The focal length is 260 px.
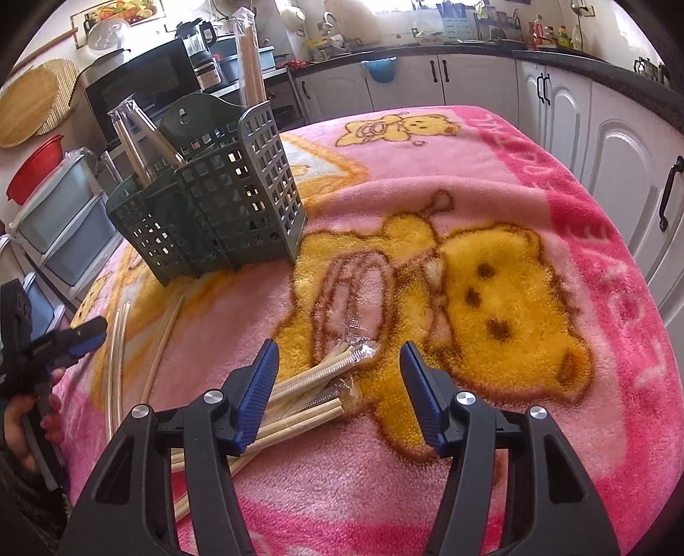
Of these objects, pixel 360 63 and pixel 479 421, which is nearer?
pixel 479 421

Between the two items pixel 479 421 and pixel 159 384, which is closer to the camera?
pixel 479 421

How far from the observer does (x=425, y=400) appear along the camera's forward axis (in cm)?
8.1

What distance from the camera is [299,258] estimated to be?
212mm

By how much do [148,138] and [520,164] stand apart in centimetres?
40.8

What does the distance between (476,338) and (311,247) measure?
146 millimetres

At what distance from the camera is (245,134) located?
0.140 meters

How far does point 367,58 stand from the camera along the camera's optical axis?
0.998 metres

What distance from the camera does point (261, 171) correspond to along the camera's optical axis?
0.532ft

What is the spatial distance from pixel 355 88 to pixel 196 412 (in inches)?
61.97

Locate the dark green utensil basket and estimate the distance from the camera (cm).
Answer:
(222, 205), 17.7 cm

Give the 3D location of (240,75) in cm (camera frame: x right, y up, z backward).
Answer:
(-8.2, 17.0, -15.6)

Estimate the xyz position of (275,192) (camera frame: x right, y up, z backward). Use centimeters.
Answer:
(-4.7, 6.7, -18.5)

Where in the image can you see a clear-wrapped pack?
[116, 355]

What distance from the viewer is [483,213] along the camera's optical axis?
0.188m

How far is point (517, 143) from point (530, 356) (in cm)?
30.6

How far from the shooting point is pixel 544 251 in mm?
148

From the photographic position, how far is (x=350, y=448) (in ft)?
0.354

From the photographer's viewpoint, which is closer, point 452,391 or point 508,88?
point 452,391
